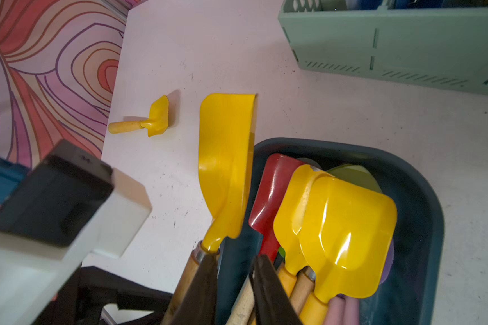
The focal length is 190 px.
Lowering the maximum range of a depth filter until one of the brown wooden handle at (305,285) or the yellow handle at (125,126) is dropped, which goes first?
The yellow handle.
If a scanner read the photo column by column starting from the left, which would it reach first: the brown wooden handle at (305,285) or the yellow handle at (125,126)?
The yellow handle.
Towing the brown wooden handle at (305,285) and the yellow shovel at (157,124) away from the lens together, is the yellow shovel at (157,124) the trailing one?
No.
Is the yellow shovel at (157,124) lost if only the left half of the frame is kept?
No.
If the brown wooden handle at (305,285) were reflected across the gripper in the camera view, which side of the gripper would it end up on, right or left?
Left.
